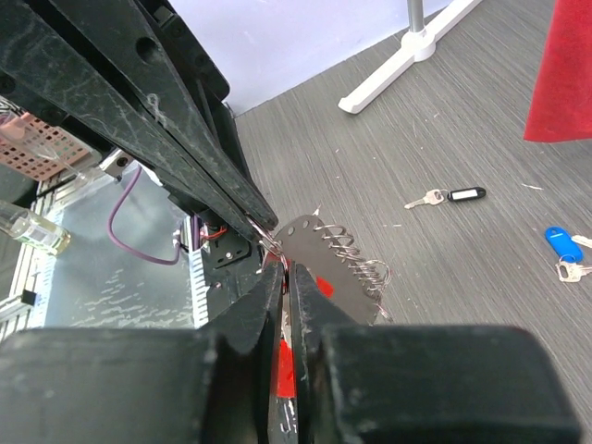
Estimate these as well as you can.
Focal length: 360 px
Question: Should the operator aim the camera further left or right to frame the dull red cloth @ 560,116 in the middle?
Answer: Right

Question: With the least rotation, the arm should get the blue-tagged key @ 566,249 off the edge of the image. Should the camera yaw left or right?
Answer: Left

